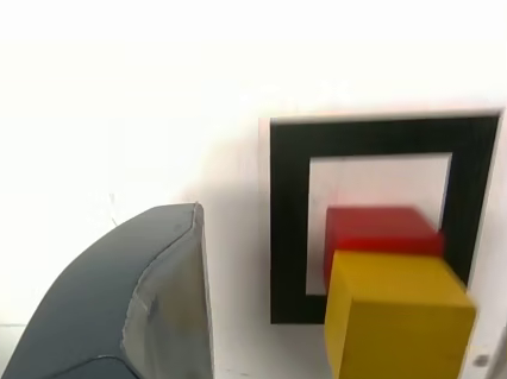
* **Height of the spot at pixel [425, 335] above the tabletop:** 3.0 inches.
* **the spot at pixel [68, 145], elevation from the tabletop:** 0.0 inches.
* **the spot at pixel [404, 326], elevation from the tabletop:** 3.0 inches.
